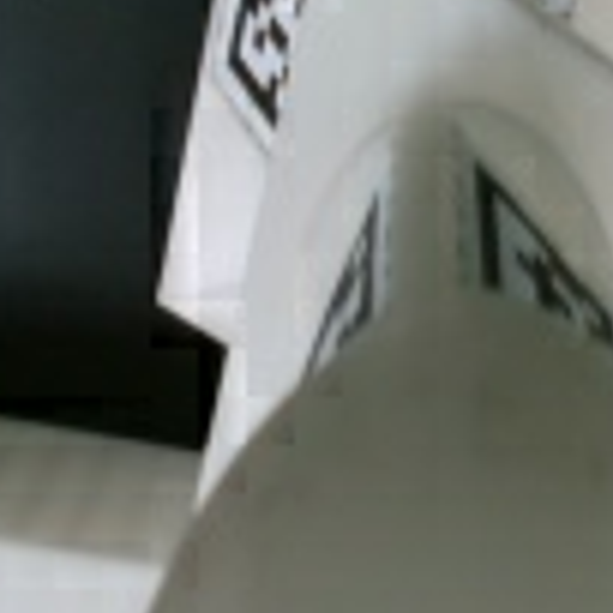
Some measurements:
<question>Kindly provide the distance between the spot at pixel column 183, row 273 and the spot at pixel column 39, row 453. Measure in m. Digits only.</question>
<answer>0.044</answer>
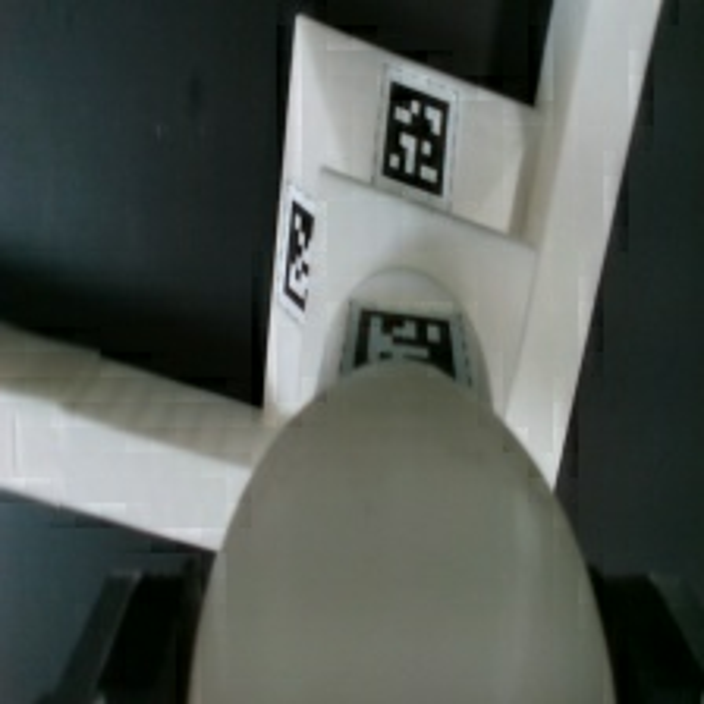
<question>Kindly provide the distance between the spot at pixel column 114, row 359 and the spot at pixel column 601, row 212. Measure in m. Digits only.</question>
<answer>0.181</answer>
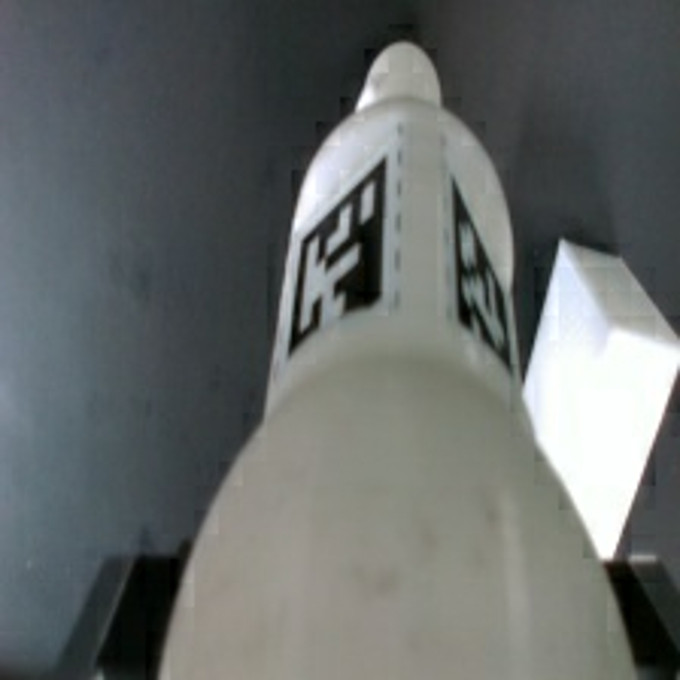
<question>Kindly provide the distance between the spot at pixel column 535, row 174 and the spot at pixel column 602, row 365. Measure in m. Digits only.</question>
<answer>0.037</answer>
